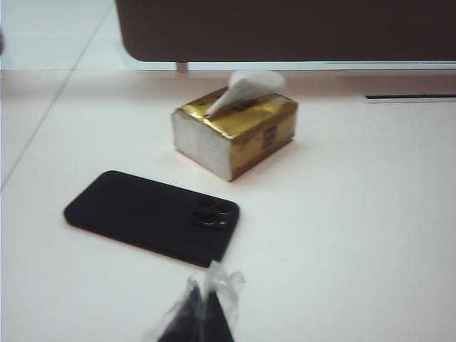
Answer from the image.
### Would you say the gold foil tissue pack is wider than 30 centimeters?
no

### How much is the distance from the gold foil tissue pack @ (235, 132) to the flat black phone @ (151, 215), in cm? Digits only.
12.4

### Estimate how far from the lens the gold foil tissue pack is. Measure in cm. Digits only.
35.2

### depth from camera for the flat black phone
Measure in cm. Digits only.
31.6

